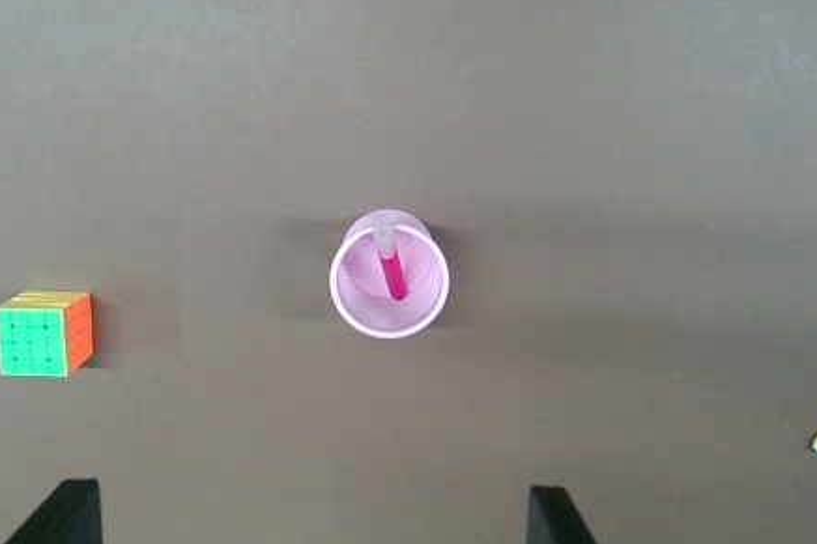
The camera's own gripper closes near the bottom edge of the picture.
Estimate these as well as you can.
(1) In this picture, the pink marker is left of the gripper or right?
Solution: right
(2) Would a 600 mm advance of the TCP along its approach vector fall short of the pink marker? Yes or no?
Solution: no
